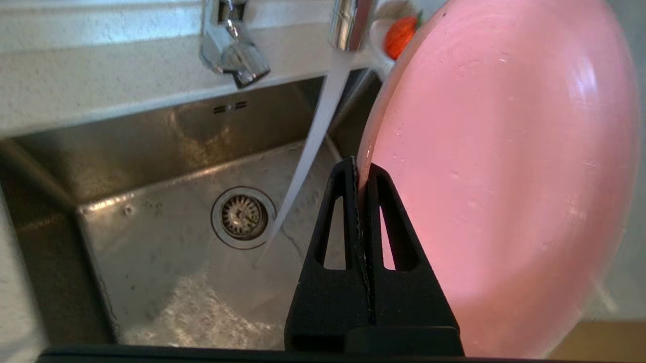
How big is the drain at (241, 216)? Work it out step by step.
True span ~ 11.3 cm
Edges: (230, 246), (253, 188)
Apparent span = sqrt((253 - 230)**2 + (246 - 188)**2) = 62 px
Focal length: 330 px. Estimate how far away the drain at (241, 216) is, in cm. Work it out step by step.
Depth = focal length * true span / apparent span = 330 * 11.3 / 62 = 60.1 cm
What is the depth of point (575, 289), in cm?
19.7
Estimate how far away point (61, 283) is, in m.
0.351
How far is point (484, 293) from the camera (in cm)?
19.9
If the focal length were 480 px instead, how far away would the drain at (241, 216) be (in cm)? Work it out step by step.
Depth = focal length * true span / apparent span = 480 * 11.3 / 62 = 87.5 cm
